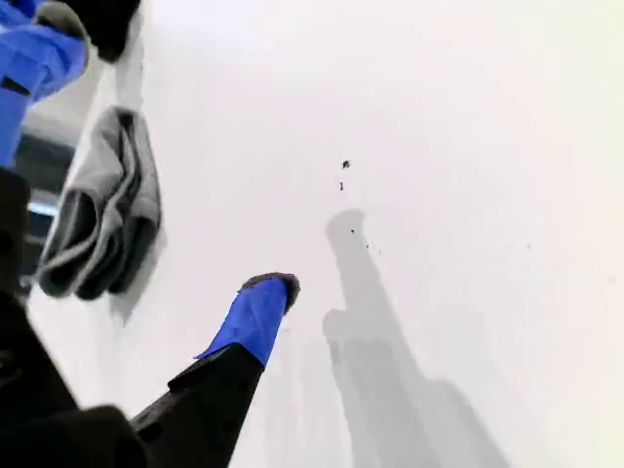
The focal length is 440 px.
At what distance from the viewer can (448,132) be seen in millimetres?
125

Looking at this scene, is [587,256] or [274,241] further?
[274,241]

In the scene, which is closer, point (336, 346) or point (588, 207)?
point (588, 207)

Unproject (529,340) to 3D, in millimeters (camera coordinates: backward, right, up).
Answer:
(-97, 47, -24)

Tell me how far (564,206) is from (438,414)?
0.06m

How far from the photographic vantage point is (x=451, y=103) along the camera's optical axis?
0.13 meters

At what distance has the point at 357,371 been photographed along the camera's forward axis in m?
0.13

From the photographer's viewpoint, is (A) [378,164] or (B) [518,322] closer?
(B) [518,322]

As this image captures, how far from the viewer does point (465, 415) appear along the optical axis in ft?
0.34

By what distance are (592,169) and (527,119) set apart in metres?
0.02

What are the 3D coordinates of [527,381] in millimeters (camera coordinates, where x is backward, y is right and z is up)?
(-95, 46, -32)

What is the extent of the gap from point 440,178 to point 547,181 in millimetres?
28

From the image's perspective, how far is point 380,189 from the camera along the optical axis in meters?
0.14

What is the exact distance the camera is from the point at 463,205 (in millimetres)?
116

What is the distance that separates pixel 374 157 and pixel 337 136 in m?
0.02

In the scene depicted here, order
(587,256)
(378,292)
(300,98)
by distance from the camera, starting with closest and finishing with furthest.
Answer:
(587,256)
(378,292)
(300,98)

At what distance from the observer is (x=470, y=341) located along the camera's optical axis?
0.11 meters

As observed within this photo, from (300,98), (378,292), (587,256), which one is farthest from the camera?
(300,98)

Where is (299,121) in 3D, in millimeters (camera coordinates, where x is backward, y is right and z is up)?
(-176, -6, 45)

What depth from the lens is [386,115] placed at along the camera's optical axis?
143 mm

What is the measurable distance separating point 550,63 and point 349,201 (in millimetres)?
67

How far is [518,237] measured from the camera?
0.10m
